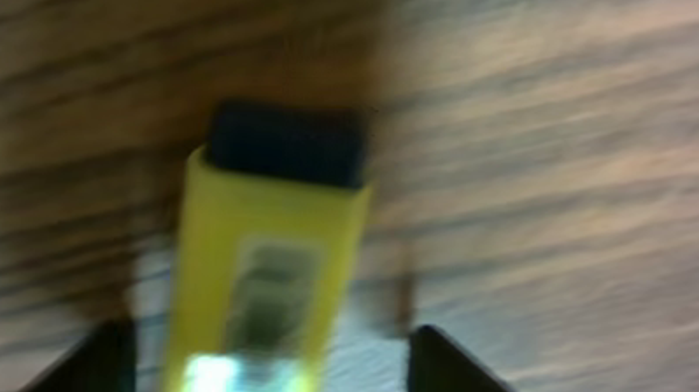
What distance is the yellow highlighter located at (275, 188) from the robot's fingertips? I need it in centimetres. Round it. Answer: 4 cm
